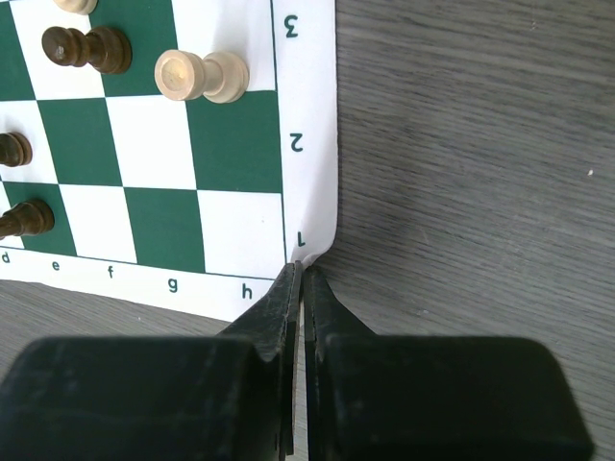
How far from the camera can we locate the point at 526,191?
0.12m

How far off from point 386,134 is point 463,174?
2.8 cm

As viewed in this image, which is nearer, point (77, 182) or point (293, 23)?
point (293, 23)

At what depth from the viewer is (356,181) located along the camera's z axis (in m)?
0.13

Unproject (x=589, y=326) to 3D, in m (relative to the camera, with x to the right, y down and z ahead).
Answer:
(0.096, 0.033, 0.128)

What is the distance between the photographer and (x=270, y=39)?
4.88 inches

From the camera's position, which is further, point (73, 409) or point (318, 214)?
point (318, 214)

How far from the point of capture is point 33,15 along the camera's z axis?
146 millimetres

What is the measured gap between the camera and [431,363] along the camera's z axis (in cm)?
3.3

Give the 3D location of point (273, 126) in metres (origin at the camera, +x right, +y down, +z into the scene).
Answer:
(-0.013, -0.037, 0.134)

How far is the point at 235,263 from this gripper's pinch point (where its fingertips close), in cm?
3.0

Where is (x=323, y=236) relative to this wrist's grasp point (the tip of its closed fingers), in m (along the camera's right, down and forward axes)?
(0.008, -0.015, -0.006)

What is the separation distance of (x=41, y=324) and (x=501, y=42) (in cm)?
25.9

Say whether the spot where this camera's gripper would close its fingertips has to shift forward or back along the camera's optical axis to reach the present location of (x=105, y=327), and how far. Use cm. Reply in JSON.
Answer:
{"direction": "forward", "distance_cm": 5.0}

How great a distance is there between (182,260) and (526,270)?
13.6 centimetres

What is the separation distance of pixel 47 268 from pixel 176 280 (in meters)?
0.08

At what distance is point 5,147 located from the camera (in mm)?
163

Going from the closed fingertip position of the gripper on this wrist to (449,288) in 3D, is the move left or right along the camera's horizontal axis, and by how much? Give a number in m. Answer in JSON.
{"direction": "right", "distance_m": 0.054}

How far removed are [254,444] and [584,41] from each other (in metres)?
0.13

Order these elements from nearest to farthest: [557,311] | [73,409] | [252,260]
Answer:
1. [73,409]
2. [557,311]
3. [252,260]

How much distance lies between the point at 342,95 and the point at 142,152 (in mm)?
85

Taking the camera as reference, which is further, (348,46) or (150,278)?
(150,278)

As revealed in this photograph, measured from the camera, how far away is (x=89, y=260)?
183 millimetres

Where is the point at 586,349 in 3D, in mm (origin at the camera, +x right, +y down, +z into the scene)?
(98, 42, 131)

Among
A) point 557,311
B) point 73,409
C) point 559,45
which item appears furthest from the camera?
point 557,311

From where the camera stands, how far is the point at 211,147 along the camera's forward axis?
5.65 inches

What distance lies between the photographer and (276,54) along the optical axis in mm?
125
